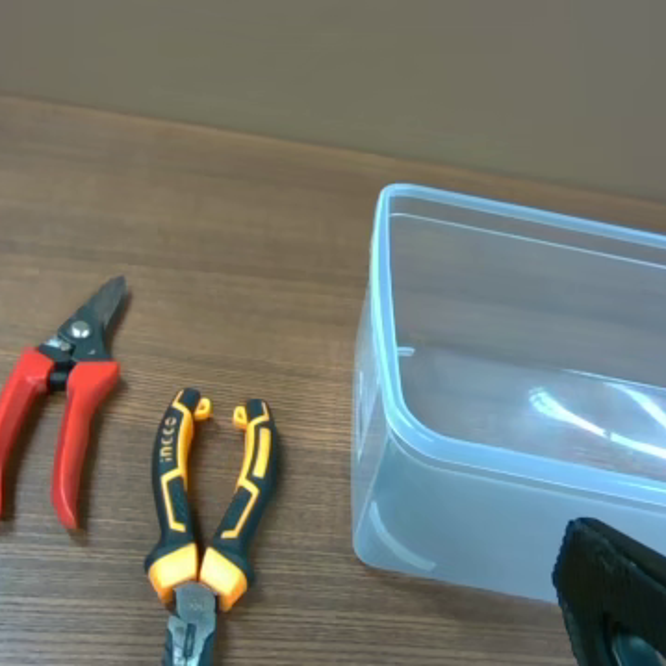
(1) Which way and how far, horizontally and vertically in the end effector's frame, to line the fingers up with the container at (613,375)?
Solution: 8.4 inches to the right and 4.6 inches down
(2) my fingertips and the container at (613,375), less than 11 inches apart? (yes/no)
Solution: No
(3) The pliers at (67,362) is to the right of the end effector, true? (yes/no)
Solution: No
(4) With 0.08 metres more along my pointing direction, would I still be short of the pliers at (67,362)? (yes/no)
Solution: Yes
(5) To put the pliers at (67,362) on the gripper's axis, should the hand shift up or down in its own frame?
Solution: Down
